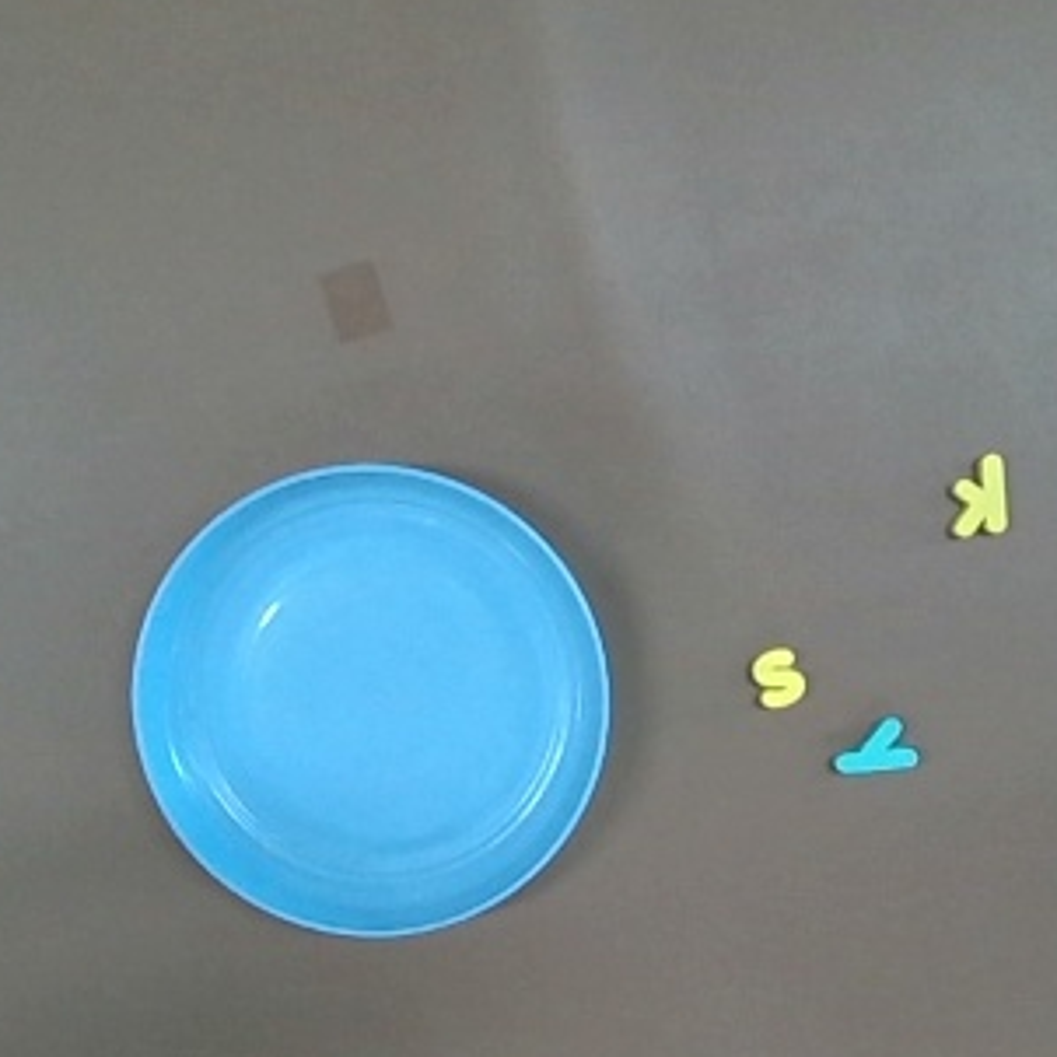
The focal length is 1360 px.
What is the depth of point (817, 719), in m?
0.59
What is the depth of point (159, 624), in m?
0.56
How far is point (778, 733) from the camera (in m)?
0.59
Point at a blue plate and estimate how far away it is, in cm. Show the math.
Pixel: (372, 677)
Endpoints: (134, 701), (607, 701)
Apparent size = 607 - 134 = 473 px
Physical size ~ 19.6 cm
Depth = focal length * physical size / apparent size = 1360 * 19.6 / 473 = 56.4 cm
